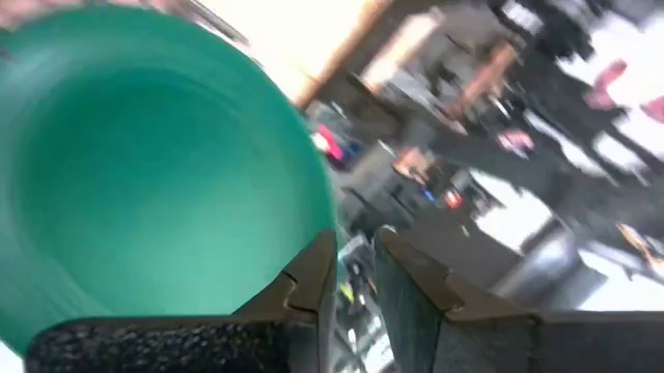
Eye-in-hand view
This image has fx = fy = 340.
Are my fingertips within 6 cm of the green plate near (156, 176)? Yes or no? No
